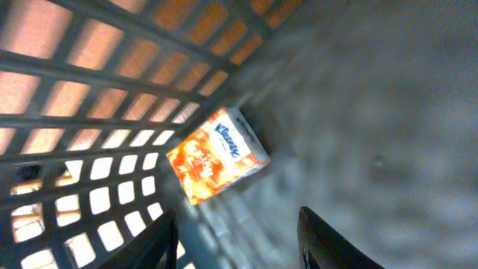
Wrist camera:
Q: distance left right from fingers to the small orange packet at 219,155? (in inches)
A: Just about 0.6 in left.
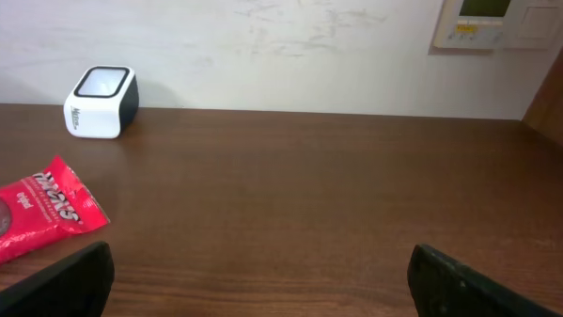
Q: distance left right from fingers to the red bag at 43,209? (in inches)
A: Just about 8.8 in left.
